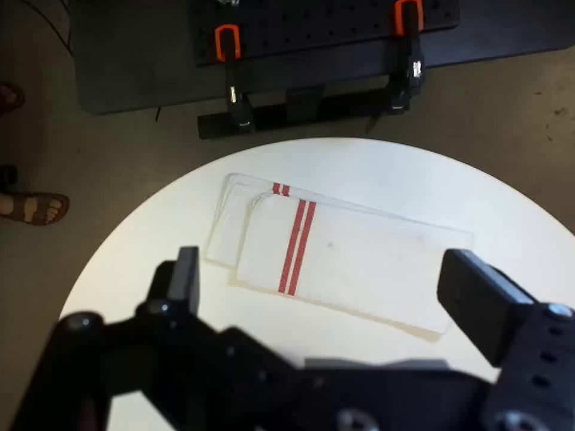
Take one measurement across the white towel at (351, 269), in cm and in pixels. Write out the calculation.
Physical size ≈ 14.5 cm
Opposite edges: (342, 308), (365, 212)
Size in pixels = √((365 − 342)² + (308 − 212)²) = 99 px
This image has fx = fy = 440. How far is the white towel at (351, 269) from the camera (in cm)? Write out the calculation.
Depth = focal length × physical size ÷ size in pixels = 440 × 14.5 ÷ 99 = 64.4 cm
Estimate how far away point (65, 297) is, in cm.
174.3
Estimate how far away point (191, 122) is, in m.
1.642
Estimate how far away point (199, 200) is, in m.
0.690
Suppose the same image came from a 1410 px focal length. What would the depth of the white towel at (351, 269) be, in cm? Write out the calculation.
Depth = focal length × physical size ÷ size in pixels = 1410 × 14.5 ÷ 99 = 206.5 cm
